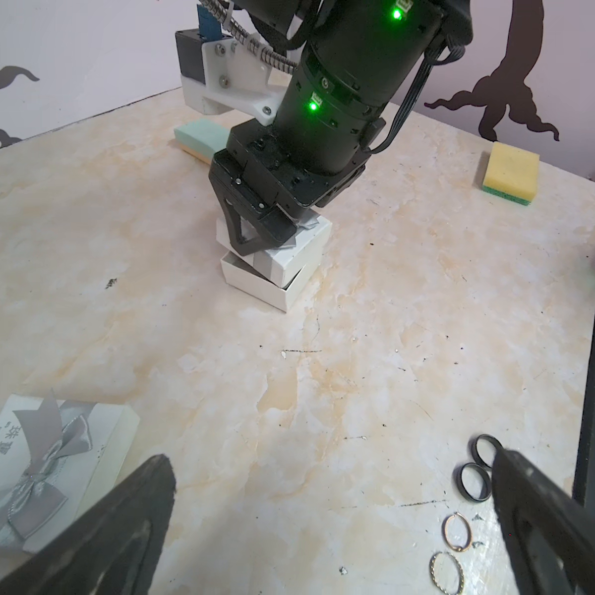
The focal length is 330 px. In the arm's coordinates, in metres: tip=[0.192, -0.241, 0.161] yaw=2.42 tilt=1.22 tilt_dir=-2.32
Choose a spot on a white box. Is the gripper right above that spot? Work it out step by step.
White box: pixel (277, 263)
Where the gripper would land: (311, 549)
Gap right in the picture ≈ -0.035 m
Gap up in the picture ≈ 0.170 m
Picture right, in the arm's axes = (cos(yaw), sin(yaw)) = (cos(2.42), sin(2.42)) = (-0.751, 0.661)
Picture up, in the arm's axes = (-sin(yaw), cos(yaw)) = (-0.661, -0.751)
Move = gap right × picture right + gap up × picture up = -0.035 × (-0.751, 0.661) + 0.170 × (-0.661, -0.751) = (-0.086, -0.151) m
New position = tip + move = (0.192, -0.241) + (-0.086, -0.151) = (0.106, -0.392) m
Length of the move = √((-0.086)² + (-0.151)²) = 0.174 m
Lined up (within 0.02 m)? 0.174 ≥ 0.02, so no
